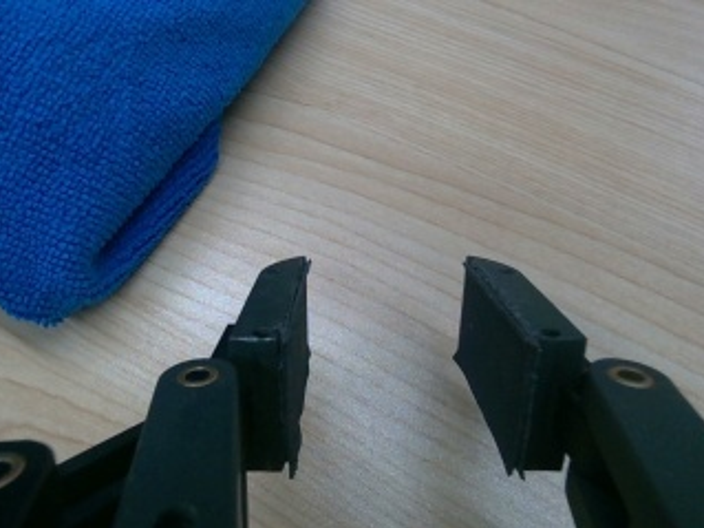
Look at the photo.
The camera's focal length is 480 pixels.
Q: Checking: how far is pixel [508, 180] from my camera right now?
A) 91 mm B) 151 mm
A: B)
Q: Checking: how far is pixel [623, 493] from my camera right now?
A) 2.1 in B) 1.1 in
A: A)
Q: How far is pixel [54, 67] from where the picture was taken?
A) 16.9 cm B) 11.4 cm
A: B)
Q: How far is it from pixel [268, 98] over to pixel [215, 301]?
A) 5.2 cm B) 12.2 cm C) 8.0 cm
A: C)
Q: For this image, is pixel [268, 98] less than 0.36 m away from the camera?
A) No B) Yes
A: B)
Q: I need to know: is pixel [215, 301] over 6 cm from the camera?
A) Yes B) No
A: A)
